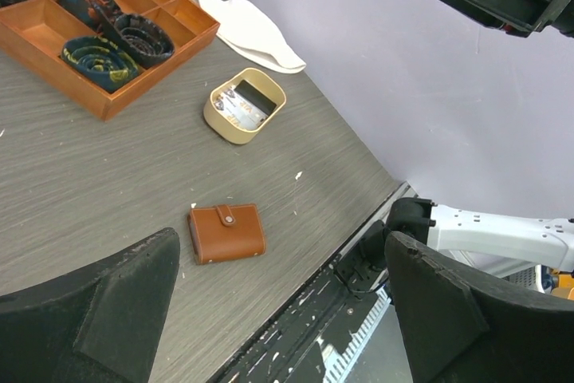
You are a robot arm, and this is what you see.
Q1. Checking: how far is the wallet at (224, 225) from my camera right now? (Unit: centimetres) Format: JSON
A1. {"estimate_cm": 47.9}

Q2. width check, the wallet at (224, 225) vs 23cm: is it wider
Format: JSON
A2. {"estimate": false}

